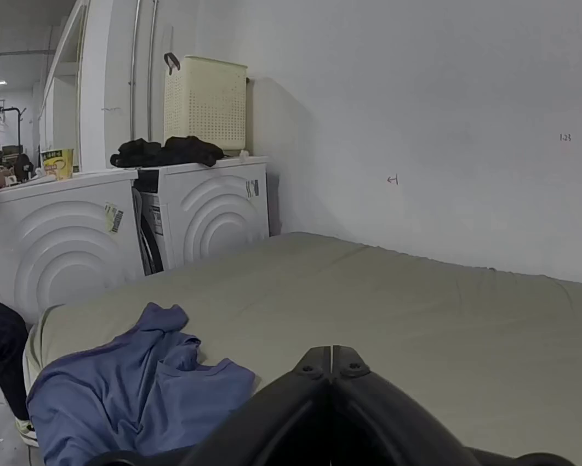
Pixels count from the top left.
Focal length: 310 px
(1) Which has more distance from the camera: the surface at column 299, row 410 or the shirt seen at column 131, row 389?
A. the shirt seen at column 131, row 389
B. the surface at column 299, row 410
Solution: A
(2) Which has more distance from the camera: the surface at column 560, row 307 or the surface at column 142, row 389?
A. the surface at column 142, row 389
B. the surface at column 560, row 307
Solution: B
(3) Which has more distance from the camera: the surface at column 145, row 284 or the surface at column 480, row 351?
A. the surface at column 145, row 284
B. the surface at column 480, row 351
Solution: A
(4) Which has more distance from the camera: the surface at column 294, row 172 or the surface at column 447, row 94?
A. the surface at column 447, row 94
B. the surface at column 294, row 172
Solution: B
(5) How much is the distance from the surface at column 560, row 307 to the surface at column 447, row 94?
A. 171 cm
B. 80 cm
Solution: B
